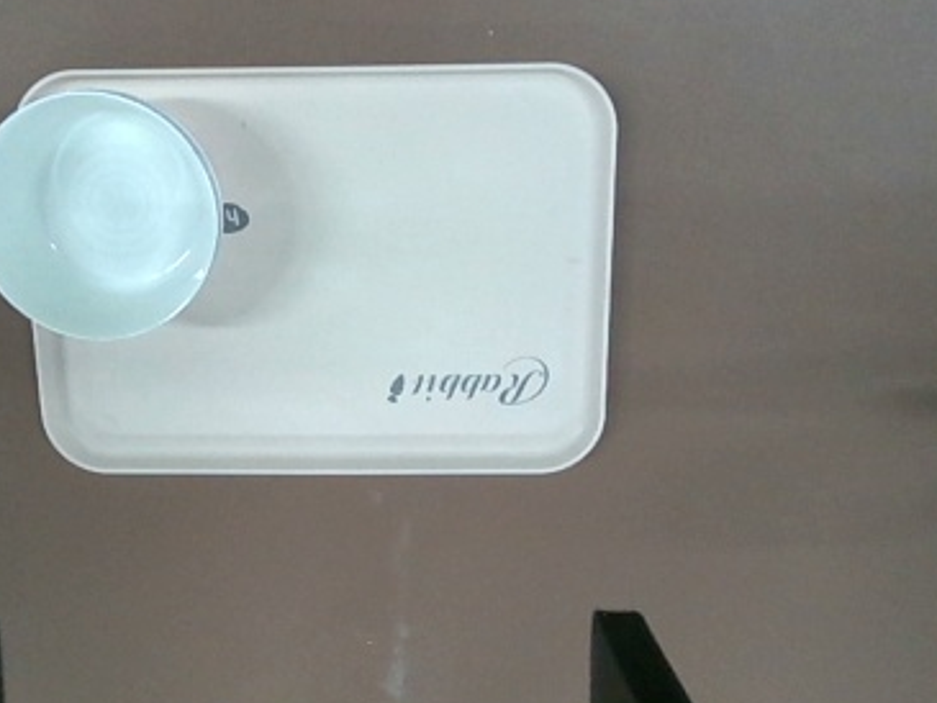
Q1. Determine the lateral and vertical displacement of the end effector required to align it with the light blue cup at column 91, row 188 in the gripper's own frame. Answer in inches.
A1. Left by 5.1 in; up by 2.6 in

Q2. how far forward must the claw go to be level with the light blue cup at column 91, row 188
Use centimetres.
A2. ~34.7 cm

